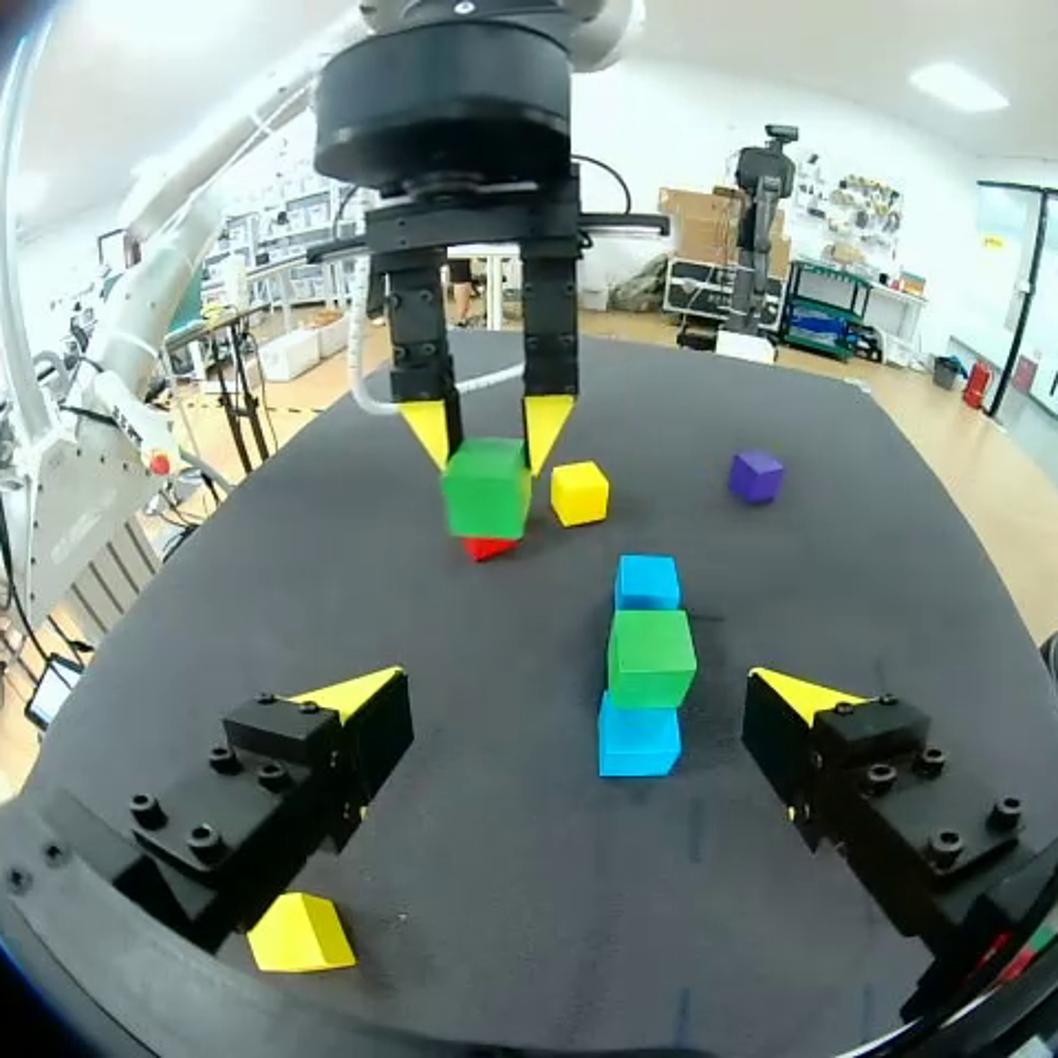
Of the purple cube at (759, 472) and the blue cube at (646, 583), the one farther from the camera is the purple cube.
The image puts the yellow cube at (576, 486) at a depth of 305 mm.
The real width of the yellow cube at (576, 486) is roughly 38 mm.
Width-wise, the green cube at (651, 640) comes in at 32 mm.
